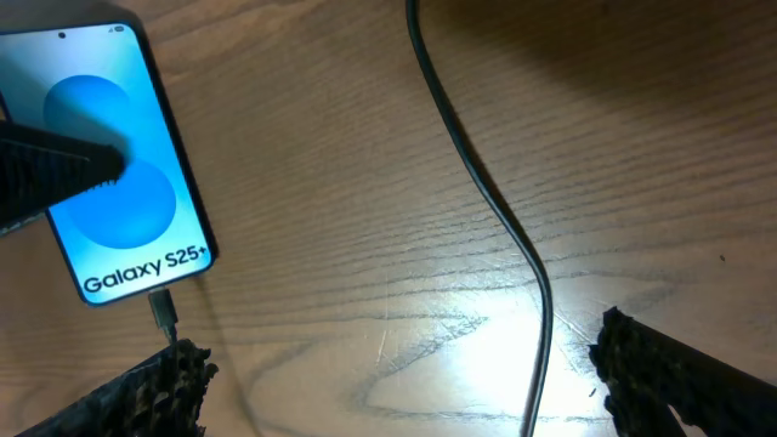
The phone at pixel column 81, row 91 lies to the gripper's left.
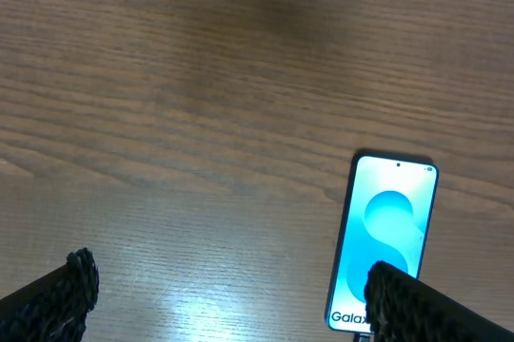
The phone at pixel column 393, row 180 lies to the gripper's right.
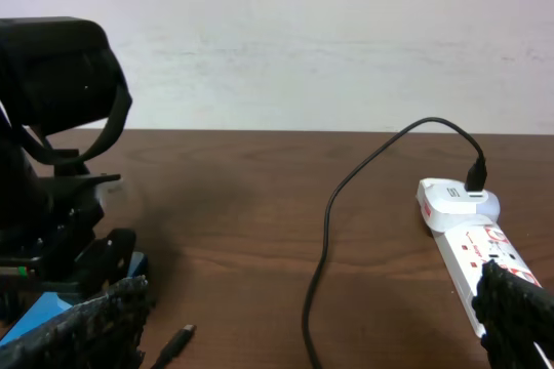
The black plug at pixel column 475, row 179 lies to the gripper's right.
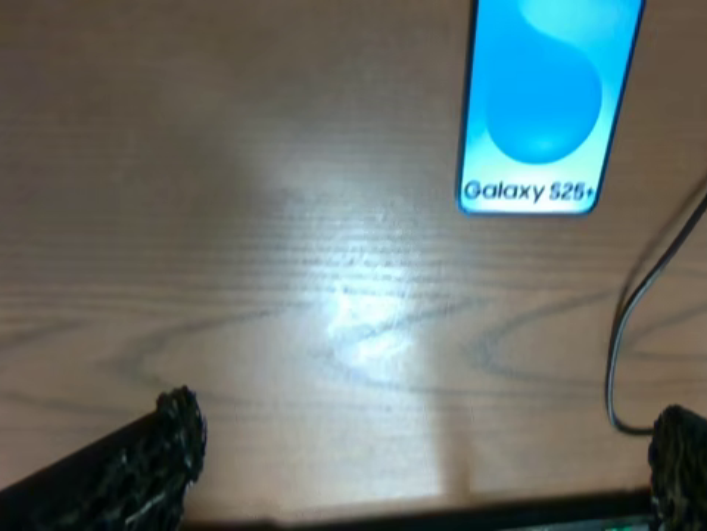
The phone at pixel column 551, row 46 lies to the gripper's right.
